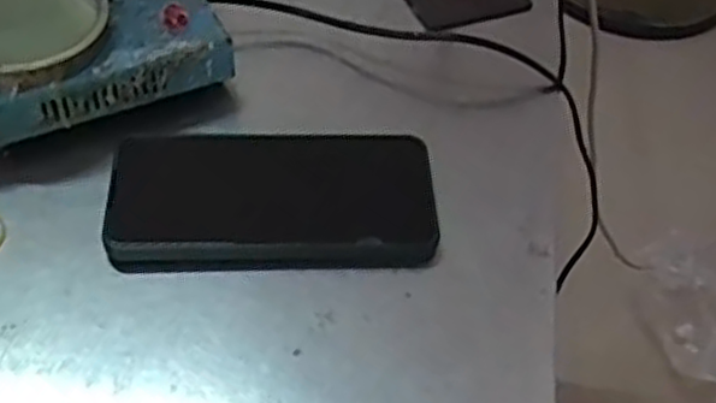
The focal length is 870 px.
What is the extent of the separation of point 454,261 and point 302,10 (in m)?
0.21

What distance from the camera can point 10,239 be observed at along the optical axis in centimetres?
44.7

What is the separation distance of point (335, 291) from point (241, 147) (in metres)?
0.10

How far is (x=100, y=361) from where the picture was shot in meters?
0.40

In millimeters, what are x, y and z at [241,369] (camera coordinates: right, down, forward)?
(-54, 79, 403)

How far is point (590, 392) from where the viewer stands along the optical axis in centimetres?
129.2

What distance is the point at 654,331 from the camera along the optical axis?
1341mm

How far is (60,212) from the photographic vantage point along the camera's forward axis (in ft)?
1.50

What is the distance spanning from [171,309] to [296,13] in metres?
0.23

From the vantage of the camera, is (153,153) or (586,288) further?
(586,288)

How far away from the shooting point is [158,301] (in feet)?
1.39

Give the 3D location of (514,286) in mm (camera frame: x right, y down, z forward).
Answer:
(81, 44, 449)

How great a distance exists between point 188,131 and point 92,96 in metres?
0.06

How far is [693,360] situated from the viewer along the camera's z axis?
1.30 meters

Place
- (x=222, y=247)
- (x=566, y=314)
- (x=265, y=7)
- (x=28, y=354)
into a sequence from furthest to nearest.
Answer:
(x=566, y=314) → (x=265, y=7) → (x=222, y=247) → (x=28, y=354)

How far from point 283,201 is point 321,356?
9.5 cm

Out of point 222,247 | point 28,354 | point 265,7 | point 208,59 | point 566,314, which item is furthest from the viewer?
point 566,314

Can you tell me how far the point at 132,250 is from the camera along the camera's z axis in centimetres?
44.1

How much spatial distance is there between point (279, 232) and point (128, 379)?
0.359ft

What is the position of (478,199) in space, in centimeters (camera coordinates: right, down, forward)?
(7.3, -0.1, 53.1)

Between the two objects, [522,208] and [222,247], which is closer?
[222,247]

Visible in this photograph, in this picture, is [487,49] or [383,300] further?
[487,49]

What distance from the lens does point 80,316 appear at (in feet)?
1.37
